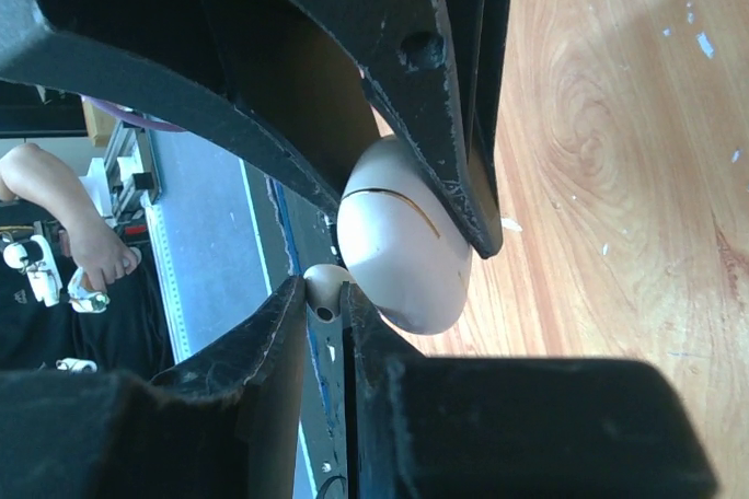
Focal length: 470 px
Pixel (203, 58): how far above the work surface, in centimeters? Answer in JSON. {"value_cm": 16.0}
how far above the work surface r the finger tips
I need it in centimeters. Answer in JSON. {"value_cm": 11.7}
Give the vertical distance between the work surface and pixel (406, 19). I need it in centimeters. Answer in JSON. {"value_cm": 13.9}
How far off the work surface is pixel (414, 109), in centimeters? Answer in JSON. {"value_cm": 12.6}
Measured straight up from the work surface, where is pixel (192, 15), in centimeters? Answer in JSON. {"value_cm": 16.0}
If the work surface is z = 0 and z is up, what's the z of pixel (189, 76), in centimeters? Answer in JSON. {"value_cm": 16.4}
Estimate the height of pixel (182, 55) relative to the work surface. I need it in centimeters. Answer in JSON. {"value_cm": 16.5}
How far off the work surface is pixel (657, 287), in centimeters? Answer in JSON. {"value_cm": 0.0}
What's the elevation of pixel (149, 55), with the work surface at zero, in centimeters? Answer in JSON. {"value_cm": 17.1}
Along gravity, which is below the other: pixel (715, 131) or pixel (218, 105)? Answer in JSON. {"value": "pixel (715, 131)"}
